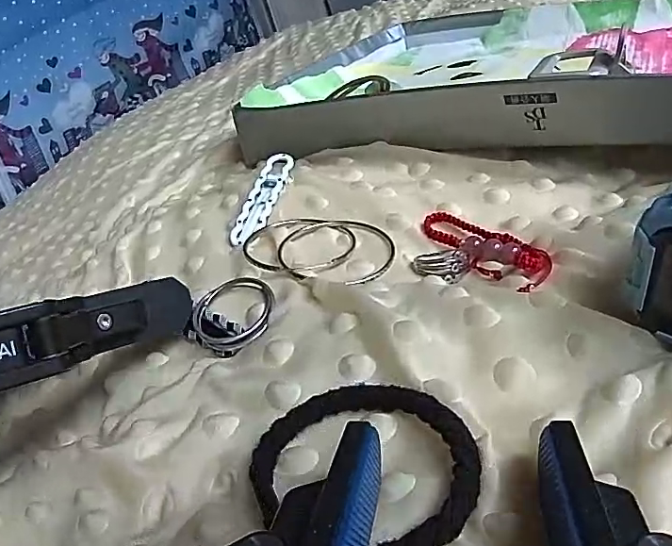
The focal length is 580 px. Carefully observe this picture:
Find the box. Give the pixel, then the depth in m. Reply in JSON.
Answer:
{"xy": [562, 118], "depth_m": 0.229}

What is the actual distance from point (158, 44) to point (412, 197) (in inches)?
40.26

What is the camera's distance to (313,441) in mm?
139

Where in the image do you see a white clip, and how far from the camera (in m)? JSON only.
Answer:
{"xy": [260, 203], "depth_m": 0.258}

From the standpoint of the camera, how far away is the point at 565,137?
0.236 meters

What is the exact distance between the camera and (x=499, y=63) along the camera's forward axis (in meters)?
0.398

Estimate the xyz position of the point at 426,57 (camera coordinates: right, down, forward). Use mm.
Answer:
(71, -182, 461)

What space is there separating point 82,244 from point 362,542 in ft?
0.978

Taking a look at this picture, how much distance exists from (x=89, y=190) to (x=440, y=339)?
1.218 feet

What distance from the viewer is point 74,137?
970mm

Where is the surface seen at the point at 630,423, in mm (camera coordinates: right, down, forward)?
(65, 34, 114)

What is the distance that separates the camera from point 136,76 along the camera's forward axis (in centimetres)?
105.1

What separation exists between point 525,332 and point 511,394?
0.024 m

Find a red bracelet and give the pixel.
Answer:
(486, 250)

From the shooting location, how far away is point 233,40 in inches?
48.58

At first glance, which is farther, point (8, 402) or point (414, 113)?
point (414, 113)

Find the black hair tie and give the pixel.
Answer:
[466, 475]

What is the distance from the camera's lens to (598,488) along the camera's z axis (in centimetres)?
8.7

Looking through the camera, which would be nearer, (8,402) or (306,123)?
(8,402)

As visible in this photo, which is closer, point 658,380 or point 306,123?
point 658,380

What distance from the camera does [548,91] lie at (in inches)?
8.78
